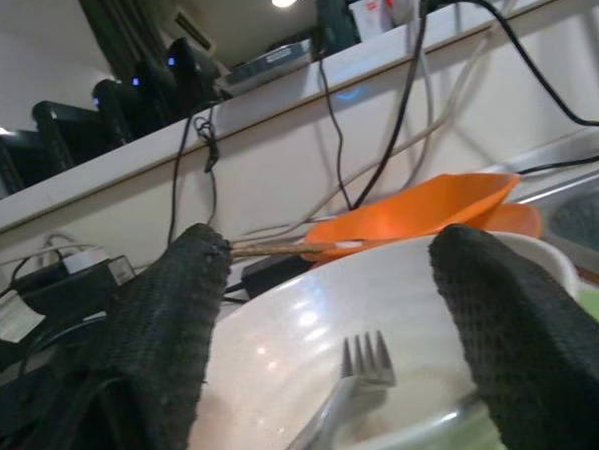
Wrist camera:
the spot at pixel (34, 411) depth: 294 millimeters.
the spot at pixel (308, 225) camera distance: 525 millimeters.
lens-to-spot at pixel (252, 407) distance: 201 millimeters.
Euclidean the spot at pixel (34, 411)–the spot at pixel (252, 407): 200 millimeters.
